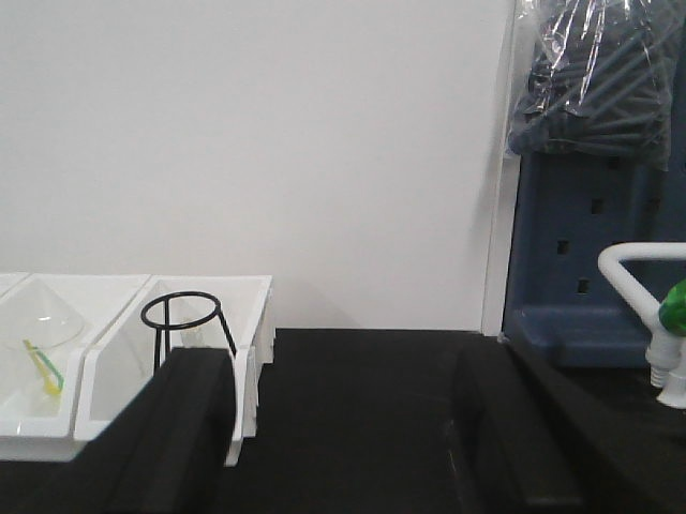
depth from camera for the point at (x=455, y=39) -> 0.640 metres
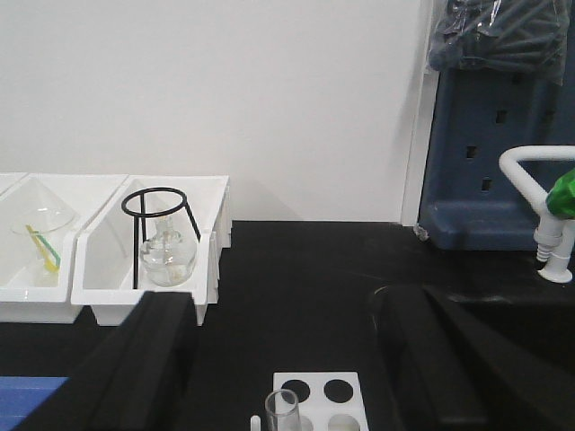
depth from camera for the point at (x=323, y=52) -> 0.664 metres
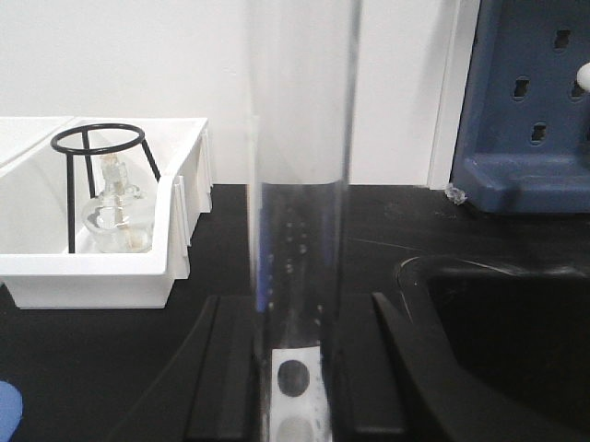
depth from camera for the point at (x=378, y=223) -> 0.545 metres
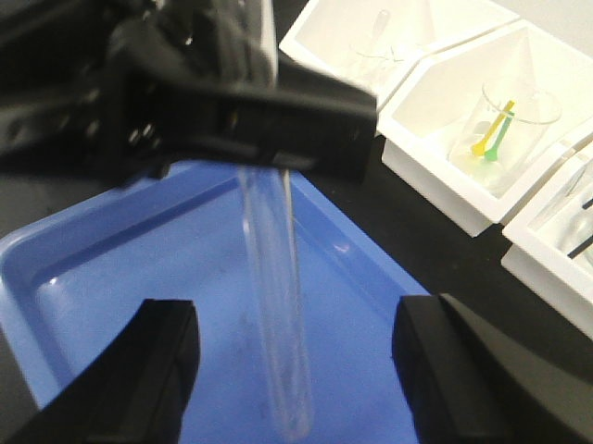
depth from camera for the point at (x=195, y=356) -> 0.111 metres
